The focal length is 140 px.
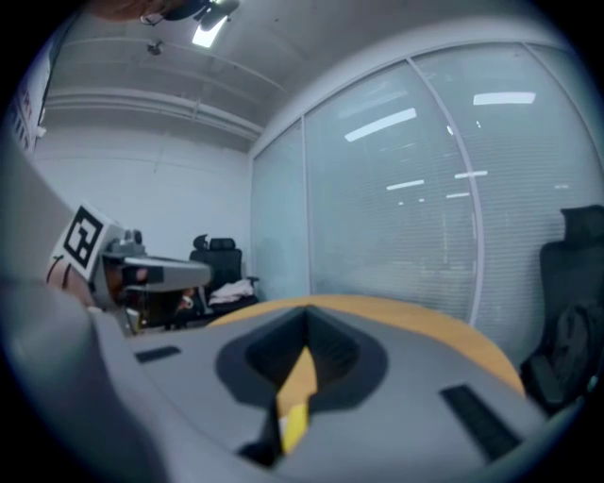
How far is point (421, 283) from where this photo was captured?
57.8 cm

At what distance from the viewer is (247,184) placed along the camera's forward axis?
2021 millimetres

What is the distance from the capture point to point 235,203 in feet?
6.39

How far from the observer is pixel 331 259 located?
3.232 ft

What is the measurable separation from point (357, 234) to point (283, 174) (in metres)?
1.00

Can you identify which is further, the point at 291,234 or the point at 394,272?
the point at 291,234

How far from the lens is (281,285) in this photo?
1.44 metres

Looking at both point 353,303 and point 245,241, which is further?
point 245,241

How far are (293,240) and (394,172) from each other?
948mm

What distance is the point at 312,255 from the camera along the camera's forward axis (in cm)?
111.8

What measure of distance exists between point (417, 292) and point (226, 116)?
2525mm

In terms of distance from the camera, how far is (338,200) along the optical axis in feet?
3.10

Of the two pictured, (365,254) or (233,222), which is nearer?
(365,254)

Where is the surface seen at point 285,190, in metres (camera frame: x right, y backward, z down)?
(-0.186, -1.370, -0.481)

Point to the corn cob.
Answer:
(293,429)

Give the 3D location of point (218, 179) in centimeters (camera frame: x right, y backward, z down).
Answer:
(-123.3, -178.6, -84.4)

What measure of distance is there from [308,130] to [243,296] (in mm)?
1884

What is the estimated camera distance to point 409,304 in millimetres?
582
